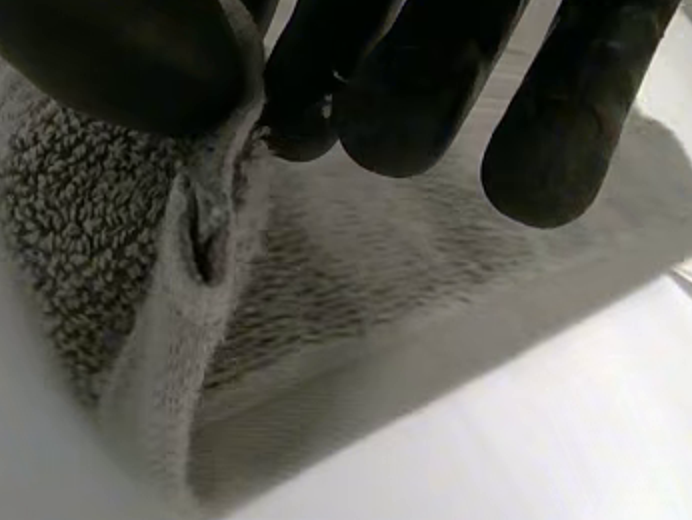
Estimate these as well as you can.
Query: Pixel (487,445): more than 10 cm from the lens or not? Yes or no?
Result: yes
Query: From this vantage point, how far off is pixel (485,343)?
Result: approximately 22 cm
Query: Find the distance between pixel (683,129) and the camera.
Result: approximately 47 cm
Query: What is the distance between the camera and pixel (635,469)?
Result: approximately 23 cm
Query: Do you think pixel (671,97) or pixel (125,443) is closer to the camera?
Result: pixel (125,443)
